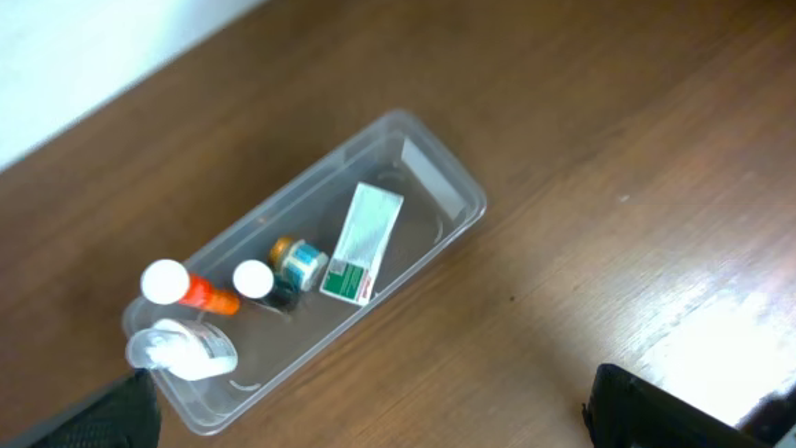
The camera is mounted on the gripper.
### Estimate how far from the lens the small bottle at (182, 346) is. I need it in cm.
36.6 cm from the camera.

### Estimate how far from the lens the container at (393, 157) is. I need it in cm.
49.4 cm from the camera.

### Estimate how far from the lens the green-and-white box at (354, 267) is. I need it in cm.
45.6 cm from the camera.

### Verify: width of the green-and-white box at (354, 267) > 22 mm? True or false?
true

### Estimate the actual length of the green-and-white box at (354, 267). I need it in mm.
That's around 122 mm.

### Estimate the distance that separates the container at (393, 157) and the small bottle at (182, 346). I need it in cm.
I'd say 28.3 cm.

